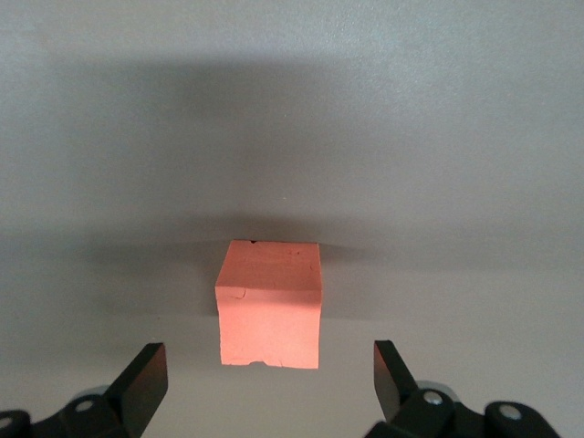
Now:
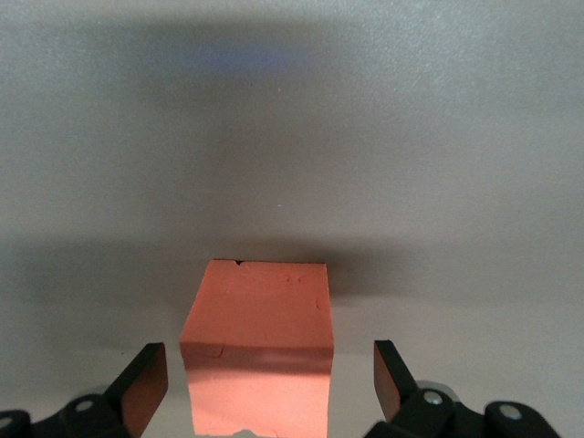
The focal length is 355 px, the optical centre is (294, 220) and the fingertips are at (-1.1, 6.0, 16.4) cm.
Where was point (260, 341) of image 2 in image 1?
[271, 287]
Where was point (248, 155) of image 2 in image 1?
[260, 159]
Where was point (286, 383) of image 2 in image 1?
[288, 320]
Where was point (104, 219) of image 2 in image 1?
[147, 208]
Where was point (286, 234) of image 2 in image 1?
[290, 219]
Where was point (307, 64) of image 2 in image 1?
[311, 90]
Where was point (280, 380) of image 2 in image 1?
[284, 317]
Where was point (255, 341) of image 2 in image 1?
[267, 287]
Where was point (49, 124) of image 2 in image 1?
[100, 135]
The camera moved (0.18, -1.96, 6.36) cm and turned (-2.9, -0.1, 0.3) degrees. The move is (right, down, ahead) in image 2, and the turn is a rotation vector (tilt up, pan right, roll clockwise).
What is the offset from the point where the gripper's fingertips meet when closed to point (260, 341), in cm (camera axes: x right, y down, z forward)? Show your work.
Match in image 1: (271, 287)
Lens distortion: small
Corrected for the turn = (271, 287) rotated by (2.9, 0.1, -0.3) degrees = (272, 269)
Parallax in y = 269 - 341 = -72 px
Pixels from centre = 269 - 220 = 49 px
Depth = (focal length × move down - pixels from centre × move ahead) / parallax = (355 × (-1.96) - 49 × 6.36) / (-72) = (-695.8 - 311.64) / (-72) = -1007.44 / (-72) = 14.0 cm
Right of the camera = (x - centre x) × depth / focal length = (260 - 294) × 14.0 / 355 = -1.3 cm
Down from the camera = (y - centre y) × depth / focal length = (341 - 220) × 14.0 / 355 = 4.8 cm
Offset = (right, down, depth) - fingertips = (-1.3, 4.8, 14.0) - (-1.1, 6.0, 16.4) = (-0.2, -1.2, -2.4) cm
Between the fingers? maybe
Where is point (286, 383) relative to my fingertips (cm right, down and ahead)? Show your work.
Match in image 1: (288, 320)
Lens distortion: small
Corrected for the turn = (288, 320) rotated by (2.9, 0.1, -0.3) degrees = (289, 301)
Parallax in y = 301 - 383 = -82 px
Pixels from centre = 301 - 220 = 81 px
Depth = (focal length × move down - pixels from centre × move ahead) / parallax = (355 × (-1.96) - 81 × 6.36) / (-82) = (-695.8 - 515.16) / (-82) = -1210.96 / (-82) = 14.8 cm
Right of the camera = (x - centre x) × depth / focal length = (286 - 294) × 14.8 / 355 = -0.3 cm
Down from the camera = (y - centre y) × depth / focal length = (383 - 220) × 14.8 / 355 = 6.8 cm
Offset = (right, down, depth) - fingertips = (-0.3, 6.8, 14.8) - (-1.1, 6.0, 16.4) = (0.8, 0.8, -1.6) cm
Between the fingers? yes
